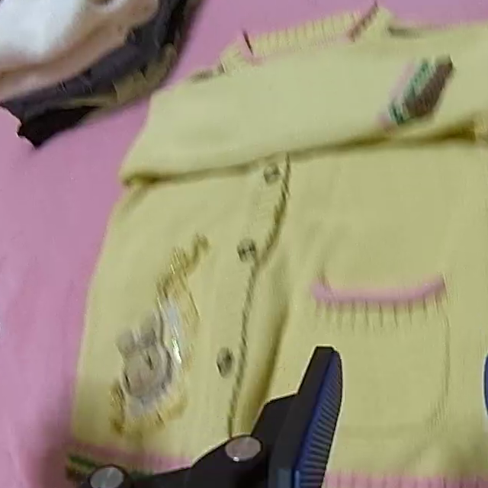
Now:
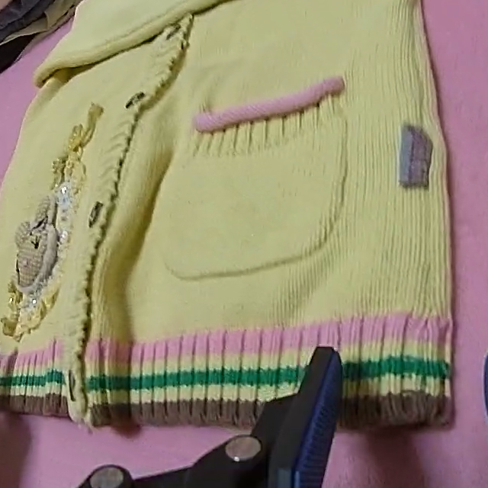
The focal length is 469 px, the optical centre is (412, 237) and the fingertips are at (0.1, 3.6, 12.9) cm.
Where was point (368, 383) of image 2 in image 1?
out of view
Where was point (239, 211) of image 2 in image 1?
[361, 383]
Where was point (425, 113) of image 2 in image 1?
out of view
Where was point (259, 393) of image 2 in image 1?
out of view
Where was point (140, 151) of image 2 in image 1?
[262, 307]
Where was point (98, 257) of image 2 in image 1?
[237, 405]
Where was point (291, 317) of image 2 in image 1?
[408, 471]
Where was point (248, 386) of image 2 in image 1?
out of view
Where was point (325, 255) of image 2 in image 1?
[434, 430]
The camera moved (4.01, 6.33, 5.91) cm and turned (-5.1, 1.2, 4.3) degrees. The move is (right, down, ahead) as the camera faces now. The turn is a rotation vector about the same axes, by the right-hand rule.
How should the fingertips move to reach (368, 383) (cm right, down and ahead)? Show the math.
Same point in image 1: out of view, so can't triangulate
Estimated depth ≈ 13.1 cm
Right of the camera = (x − centre x) × depth / focal length = (368 − 412) × 13.1 / 469 = -1.2 cm
Down from the camera = (y − centre y) × depth / focal length = (383 − 237) × 13.1 / 469 = 4.1 cm
From the fingertips = (right, down, depth) − fingertips = (-1.2, 4.1, 13.1) − (0.1, 3.6, 12.9) = (-1.3, 0.5, 0.2) cm
Between the fingers? yes
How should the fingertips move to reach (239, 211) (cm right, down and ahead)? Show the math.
Same point in image 1: (361, 383)
Lens distortion: too large to triangulate
Estimated depth ≈ 16.8 cm
Right of the camera ≈ -6.5 cm
Down from the camera ≈ -1.0 cm
From the fingertips = (right, down, depth) − fingertips = (-6.5, -1.0, 16.8) − (0.1, 3.6, 12.9) = (-6.6, -4.6, 3.9) cm
Between the fingers? no
